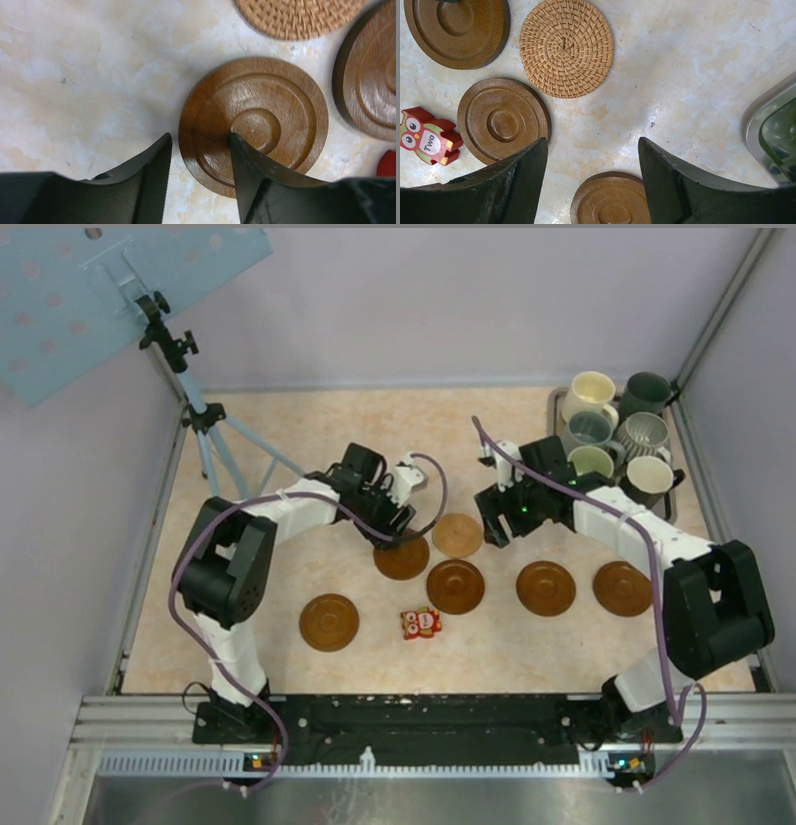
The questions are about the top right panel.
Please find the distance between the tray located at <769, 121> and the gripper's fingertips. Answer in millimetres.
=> about 180 millimetres
